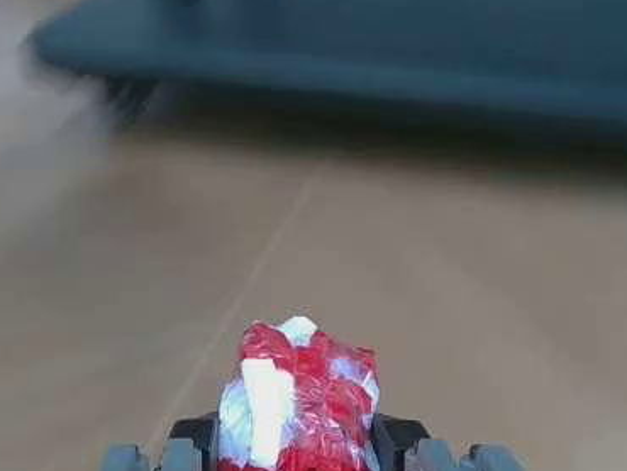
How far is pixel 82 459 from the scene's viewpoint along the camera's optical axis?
0.275 meters

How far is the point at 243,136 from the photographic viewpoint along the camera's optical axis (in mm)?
526

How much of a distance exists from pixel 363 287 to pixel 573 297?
111 mm

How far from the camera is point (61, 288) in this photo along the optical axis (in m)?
0.368

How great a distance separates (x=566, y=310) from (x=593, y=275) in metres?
0.038

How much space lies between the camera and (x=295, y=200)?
0.446 metres

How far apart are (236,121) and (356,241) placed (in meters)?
0.196

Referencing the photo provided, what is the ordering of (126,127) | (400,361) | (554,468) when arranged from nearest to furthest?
(554,468), (400,361), (126,127)

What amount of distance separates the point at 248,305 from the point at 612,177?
0.894 feet

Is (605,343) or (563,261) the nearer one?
(605,343)

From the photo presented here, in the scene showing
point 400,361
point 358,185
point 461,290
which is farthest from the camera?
point 358,185

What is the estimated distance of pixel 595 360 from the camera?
12.77 inches

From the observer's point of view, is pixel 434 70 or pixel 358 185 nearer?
pixel 434 70

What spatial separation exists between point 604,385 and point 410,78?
0.694 ft

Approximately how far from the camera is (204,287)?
1.218 ft

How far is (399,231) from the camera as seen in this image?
415 millimetres

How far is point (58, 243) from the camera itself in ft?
1.334

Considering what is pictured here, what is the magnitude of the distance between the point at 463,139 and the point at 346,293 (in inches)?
8.05

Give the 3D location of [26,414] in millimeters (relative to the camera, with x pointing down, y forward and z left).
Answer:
(83, 293, 133)

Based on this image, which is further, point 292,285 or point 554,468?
point 292,285

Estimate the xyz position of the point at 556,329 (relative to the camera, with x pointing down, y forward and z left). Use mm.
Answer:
(48, 341, -122)

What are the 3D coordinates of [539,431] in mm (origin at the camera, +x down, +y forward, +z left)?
(85, 289, -98)

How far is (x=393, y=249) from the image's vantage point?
400 mm
